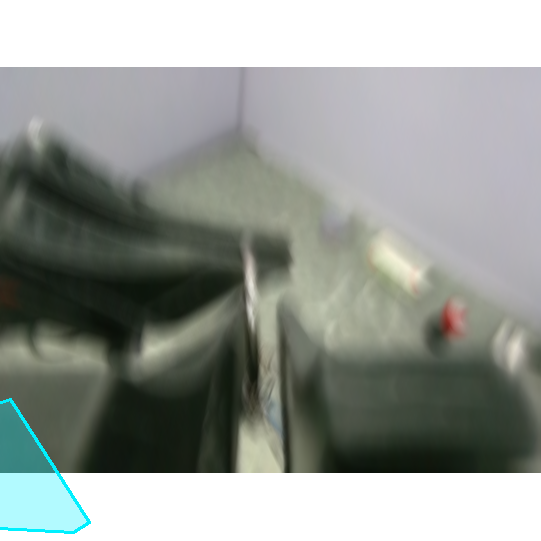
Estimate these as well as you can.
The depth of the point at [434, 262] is 0.69 meters.
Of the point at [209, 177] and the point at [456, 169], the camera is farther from the point at [209, 177].
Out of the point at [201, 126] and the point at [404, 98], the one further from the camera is the point at [201, 126].
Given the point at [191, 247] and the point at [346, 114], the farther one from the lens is the point at [346, 114].
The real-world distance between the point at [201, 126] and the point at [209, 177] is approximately 0.13 meters.
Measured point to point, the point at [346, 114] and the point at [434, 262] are 0.35 meters apart.
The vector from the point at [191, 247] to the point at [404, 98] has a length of 0.57 meters.
